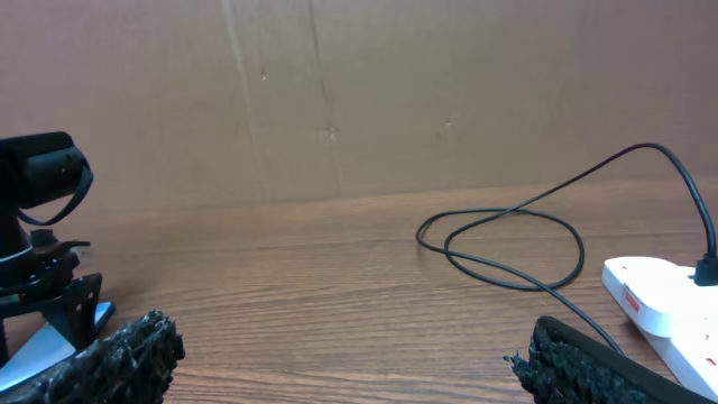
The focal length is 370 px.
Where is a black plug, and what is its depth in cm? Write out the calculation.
Pixel: (707, 267)
Endpoints: (705, 256), (705, 285)
Size in pixels = 285 - 256 = 29 px
Real size ≈ 2.1 cm
Distance = focal length · real size / size in pixels = 370 · 2.1 / 29 = 26.8 cm
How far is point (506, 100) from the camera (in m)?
0.55
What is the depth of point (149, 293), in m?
0.47
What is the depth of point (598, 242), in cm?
41.7
